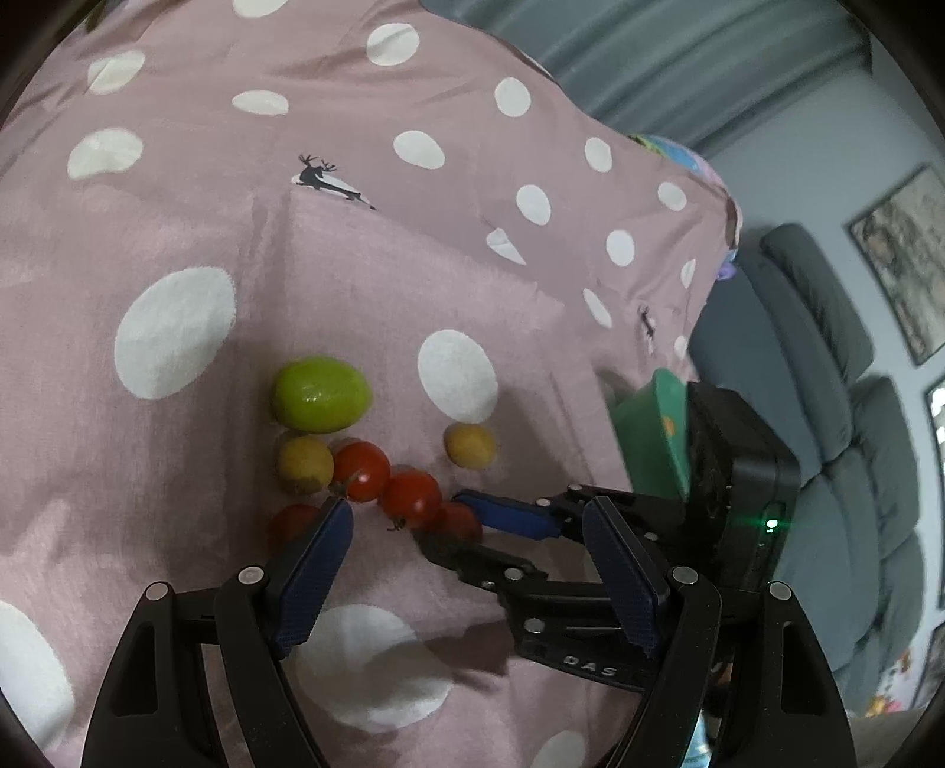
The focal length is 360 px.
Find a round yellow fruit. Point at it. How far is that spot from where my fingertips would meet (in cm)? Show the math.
Where the fingertips would meet: at (468, 498), depth ≈ 13.1 cm
Round yellow fruit: at (471, 443), depth ≈ 20.6 cm
Forward = object depth - fingertip depth = 20.6 - 13.1 = 7.5 cm
Right of the fingertips ≈ 0.1 cm
Down from the fingertips ≈ -1.2 cm
Distance = sqrt(forward^2 + right^2 + down^2) = sqrt(7.5^2 + 0.1^2 + (-1.2)^2) = 7.6 cm
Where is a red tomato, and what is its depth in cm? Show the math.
Location: (362, 468)
Edge pixels: (361, 441), (361, 501)
Apparent span = 501 - 441 = 60 px
Actual span ≈ 2.7 cm
Depth = focal length * actual span / apparent span = 360 * 2.7 / 60 = 16.2 cm
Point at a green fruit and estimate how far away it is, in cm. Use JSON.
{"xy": [319, 396], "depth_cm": 14.4}
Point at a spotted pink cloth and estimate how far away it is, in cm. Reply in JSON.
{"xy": [231, 190], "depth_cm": 17.3}
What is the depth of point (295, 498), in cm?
14.4
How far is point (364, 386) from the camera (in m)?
0.169
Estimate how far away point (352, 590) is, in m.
0.144
